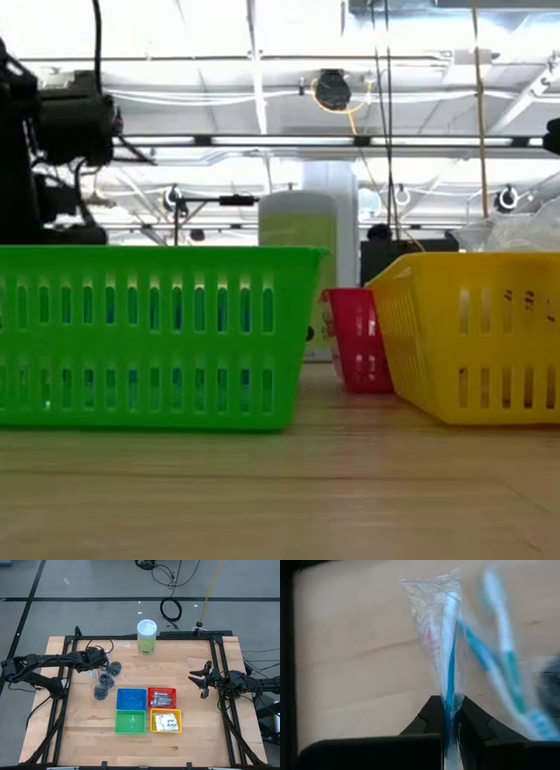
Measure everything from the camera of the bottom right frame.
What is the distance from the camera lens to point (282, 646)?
0.645 ft

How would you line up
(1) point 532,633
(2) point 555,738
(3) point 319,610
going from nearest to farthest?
(2) point 555,738, (1) point 532,633, (3) point 319,610

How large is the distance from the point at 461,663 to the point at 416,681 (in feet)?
0.14

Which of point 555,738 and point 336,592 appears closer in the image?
point 555,738

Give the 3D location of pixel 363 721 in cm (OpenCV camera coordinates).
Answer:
(-5.1, 5.2, 17.5)

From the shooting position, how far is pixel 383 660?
186 mm

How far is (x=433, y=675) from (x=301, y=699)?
0.436ft

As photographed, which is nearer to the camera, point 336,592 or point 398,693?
point 398,693

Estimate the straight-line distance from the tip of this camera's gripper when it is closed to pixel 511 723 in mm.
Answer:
73

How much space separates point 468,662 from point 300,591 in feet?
0.67

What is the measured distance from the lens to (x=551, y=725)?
0.14 metres

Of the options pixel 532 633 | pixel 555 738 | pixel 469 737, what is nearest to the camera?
pixel 469 737

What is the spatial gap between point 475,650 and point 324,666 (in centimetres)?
14.9

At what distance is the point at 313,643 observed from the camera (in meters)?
0.20

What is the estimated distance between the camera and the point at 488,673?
6.29 inches

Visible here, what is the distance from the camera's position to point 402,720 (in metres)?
0.17

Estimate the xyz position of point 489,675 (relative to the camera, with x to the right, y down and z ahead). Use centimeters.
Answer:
(6.0, 0.9, 15.9)

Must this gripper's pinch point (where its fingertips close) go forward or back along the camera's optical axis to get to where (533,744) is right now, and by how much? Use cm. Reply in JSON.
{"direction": "back", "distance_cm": 7.4}

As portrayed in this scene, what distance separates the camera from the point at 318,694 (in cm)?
19.0

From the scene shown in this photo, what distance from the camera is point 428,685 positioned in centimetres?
17.2

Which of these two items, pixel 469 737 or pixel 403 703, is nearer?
pixel 469 737

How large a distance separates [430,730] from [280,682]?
0.18 meters

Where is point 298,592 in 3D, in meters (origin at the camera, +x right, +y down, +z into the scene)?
(-0.138, -0.083, 0.223)

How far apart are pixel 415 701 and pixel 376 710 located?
0.04 meters

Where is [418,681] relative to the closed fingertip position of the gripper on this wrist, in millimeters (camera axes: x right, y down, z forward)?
(-18, -5, 66)

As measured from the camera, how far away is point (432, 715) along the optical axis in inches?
3.00

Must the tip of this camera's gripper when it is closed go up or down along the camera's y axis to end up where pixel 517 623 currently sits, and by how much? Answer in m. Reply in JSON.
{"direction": "up", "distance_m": 0.059}
